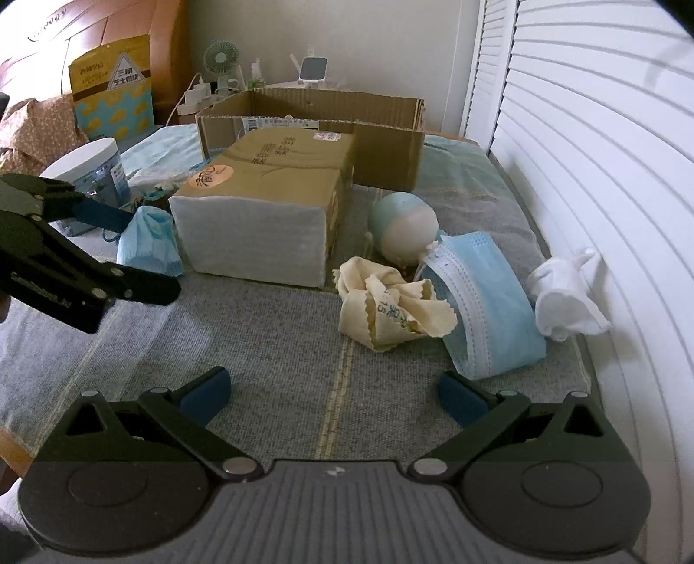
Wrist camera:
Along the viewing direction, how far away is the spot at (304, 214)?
around 161 mm

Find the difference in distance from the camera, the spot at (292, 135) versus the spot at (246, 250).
around 46 mm

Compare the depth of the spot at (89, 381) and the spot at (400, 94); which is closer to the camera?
the spot at (89, 381)

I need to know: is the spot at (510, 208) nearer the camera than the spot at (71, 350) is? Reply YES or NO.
NO

